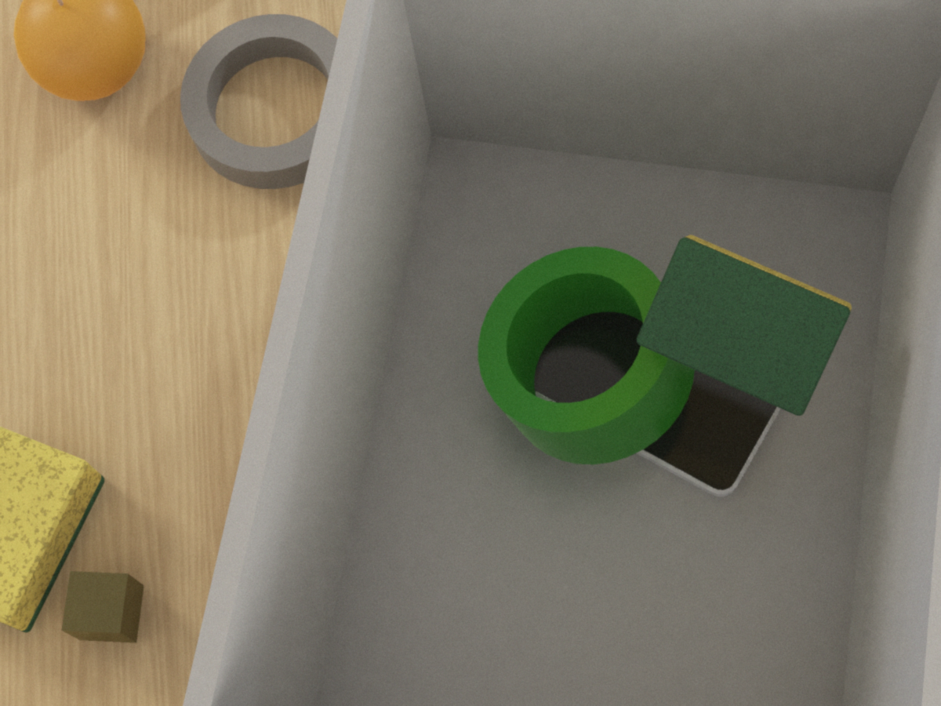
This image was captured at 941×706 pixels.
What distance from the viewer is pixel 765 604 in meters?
0.84

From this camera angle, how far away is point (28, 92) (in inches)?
38.64

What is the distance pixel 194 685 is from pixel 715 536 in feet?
1.10

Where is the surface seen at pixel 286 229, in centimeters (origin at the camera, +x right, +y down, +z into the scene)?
(-11.1, -7.5, 93.6)

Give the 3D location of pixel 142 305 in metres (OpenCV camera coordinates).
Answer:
(-0.197, -0.028, 0.926)

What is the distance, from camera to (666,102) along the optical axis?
858 mm

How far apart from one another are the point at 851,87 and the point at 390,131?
0.24 meters

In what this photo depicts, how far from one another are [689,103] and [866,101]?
9.6cm

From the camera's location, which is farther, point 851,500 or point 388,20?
point 851,500

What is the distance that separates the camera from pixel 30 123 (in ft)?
3.19

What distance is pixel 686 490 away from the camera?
33.86 inches

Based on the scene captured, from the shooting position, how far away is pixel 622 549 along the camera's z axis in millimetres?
851

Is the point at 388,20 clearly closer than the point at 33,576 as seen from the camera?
Yes

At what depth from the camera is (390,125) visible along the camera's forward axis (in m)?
0.82

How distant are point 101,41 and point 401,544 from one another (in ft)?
1.14

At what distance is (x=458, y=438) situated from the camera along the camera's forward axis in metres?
0.88
